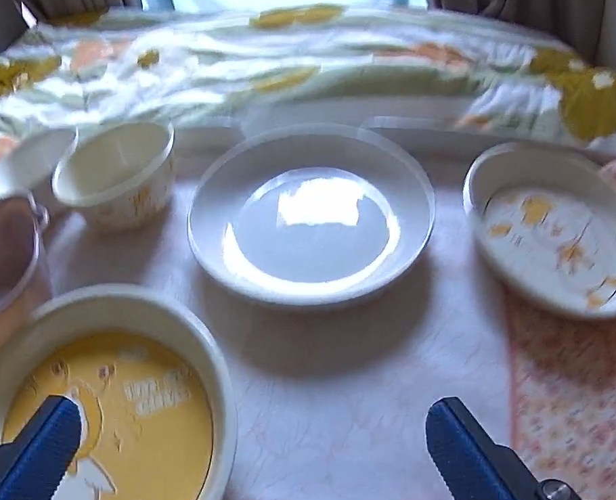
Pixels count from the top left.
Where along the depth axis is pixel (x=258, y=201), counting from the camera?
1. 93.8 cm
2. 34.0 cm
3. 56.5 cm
2
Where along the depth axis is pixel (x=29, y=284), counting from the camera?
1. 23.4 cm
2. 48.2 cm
1
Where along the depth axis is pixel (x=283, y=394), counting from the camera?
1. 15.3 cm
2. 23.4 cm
2
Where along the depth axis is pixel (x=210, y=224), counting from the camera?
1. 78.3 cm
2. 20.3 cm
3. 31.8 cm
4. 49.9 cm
3
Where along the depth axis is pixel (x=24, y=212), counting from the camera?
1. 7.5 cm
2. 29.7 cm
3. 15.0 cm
2
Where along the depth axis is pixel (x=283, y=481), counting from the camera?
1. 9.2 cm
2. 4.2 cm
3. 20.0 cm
3
